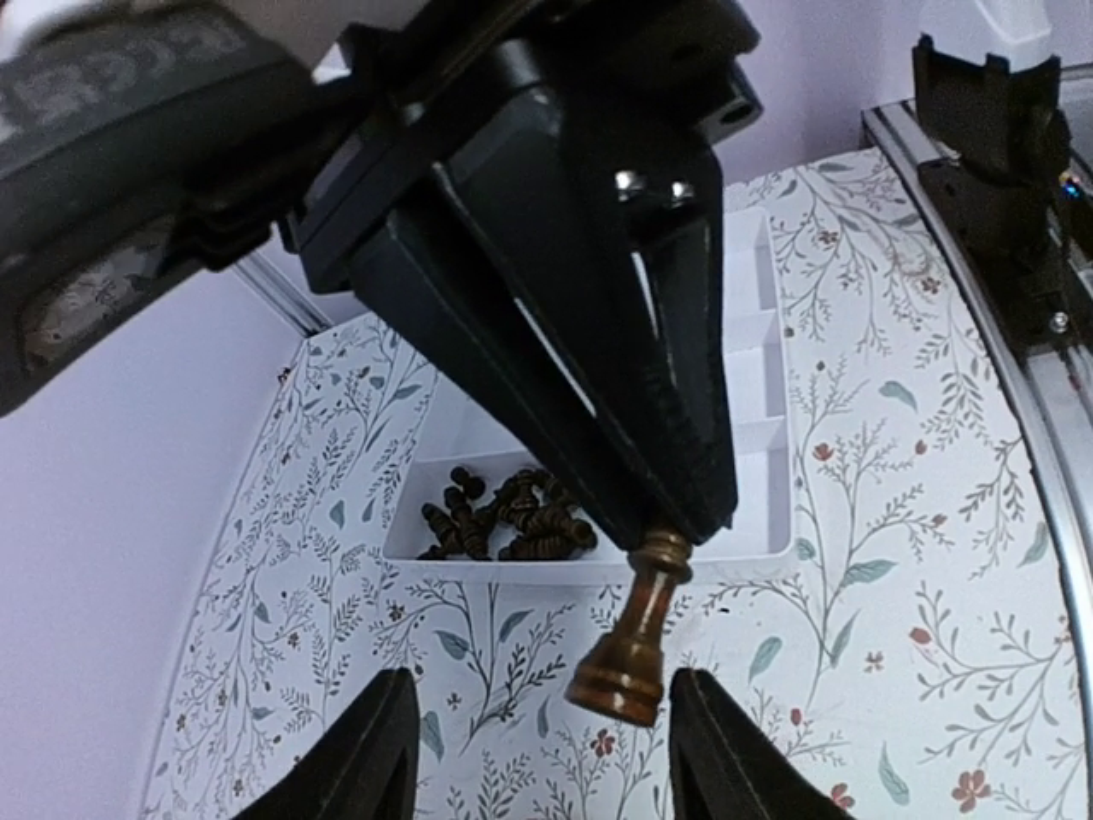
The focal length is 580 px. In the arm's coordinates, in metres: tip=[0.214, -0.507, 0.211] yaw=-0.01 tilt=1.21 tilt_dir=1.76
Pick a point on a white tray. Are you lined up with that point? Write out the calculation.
White tray: at (461, 434)
Going straight down, the gripper lands at: (551, 699)
Gap right in the image: about -0.179 m
Gap up in the image: about 0.261 m
Image right, in the arm's axes = (cos(yaw), sin(yaw)) = (cos(-0.01), sin(-0.01)) = (1.000, -0.010)
Image up, in the arm's axes = (-sin(yaw), cos(yaw)) = (0.010, 1.000)
Move = gap right * image right + gap up * image up = -0.179 * (1.000, -0.010) + 0.261 * (0.010, 1.000) = (-0.176, 0.263) m
Goal = tip + move = (0.214, -0.507) + (-0.176, 0.263) = (0.038, -0.244) m
Length of the move = sqrt((-0.176)^2 + 0.263^2) = 0.316 m
Lined up (within 0.02 m)? 0.316 >= 0.02, so no
